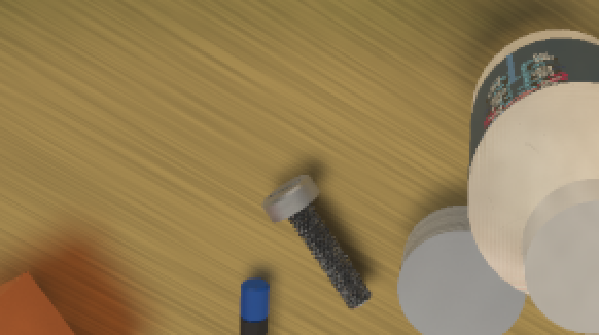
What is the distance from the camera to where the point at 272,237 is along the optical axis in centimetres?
32.2

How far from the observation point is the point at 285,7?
0.296m

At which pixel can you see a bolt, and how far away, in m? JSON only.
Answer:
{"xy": [318, 237], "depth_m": 0.305}

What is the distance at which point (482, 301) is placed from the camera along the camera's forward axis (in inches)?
11.40

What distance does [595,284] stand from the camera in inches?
6.97

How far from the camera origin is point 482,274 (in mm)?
287

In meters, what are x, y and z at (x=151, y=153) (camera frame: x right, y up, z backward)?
(-0.050, 0.004, -0.320)

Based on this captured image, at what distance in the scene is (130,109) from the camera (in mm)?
317

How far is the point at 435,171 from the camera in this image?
303 millimetres

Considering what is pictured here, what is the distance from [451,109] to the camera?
0.970 feet

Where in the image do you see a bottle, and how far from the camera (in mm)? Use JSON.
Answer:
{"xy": [575, 181], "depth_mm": 184}
